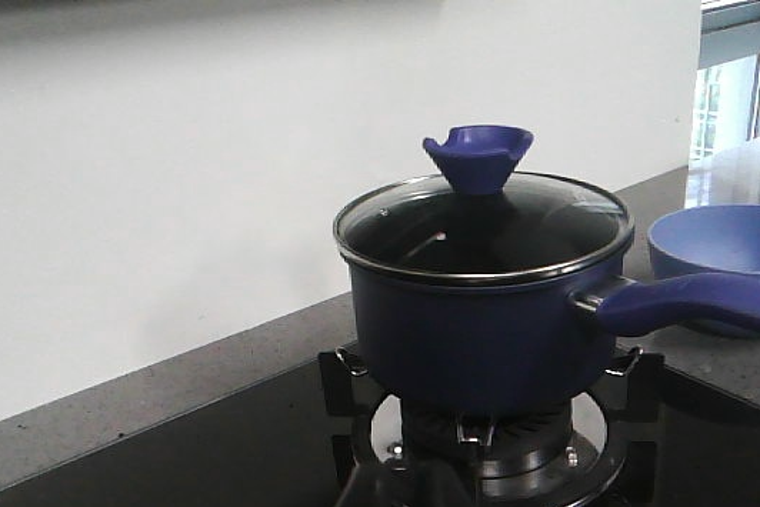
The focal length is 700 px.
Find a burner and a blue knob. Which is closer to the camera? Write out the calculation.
Burner: pixel (547, 464), depth ~ 41.4 cm
Blue knob: pixel (477, 157), depth ~ 36.2 cm
Compare the depths: 36.2 < 41.4
Closer to the camera: blue knob
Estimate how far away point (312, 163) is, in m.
0.619
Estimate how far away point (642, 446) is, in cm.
44.2
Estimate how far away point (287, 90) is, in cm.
58.3
